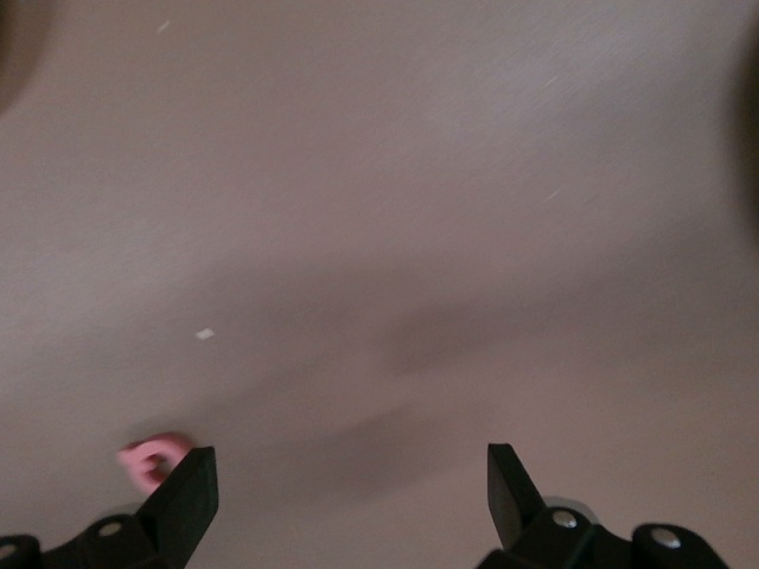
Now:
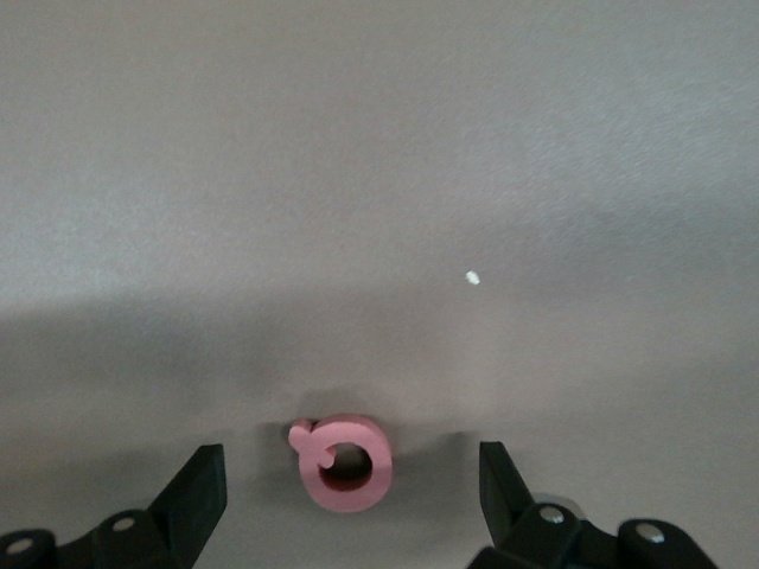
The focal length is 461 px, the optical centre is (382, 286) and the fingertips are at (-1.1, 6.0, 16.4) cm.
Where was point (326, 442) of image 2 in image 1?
[142, 455]
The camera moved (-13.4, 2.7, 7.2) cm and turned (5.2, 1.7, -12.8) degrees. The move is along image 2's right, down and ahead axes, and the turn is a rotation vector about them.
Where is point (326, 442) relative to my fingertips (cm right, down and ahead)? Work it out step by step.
Match in image 1: (142, 455)
Lens distortion: small
Without the rotation = (142, 455) rotated by (-5.2, -1.7, 12.8) degrees = (78, 444)
Disparity in x = 78 - 326 = -248 px
Pixels from centre = 78 - 382 = -304 px
Depth = (focal length · move right - pixels from centre · move ahead) / disparity = (461 · (-13.4) - (-304) · 7.2) / (-248) = (-6177.4 - (-2188.8)) / (-248) = -3988.6 / (-248) = 16.1 cm
Right of the camera = (x - centre x) · depth / focal length = (326 - 382) · 16.1 / 461 = -2.0 cm
Down from the camera = (y - centre y) · depth / focal length = (442 - 286) · 16.1 / 461 = 5.4 cm
Offset = (right, down, depth) - fingertips = (-2.0, 5.4, 16.1) - (-1.1, 6.0, 16.4) = (-0.9, -0.6, -0.3) cm
Between the fingers? yes
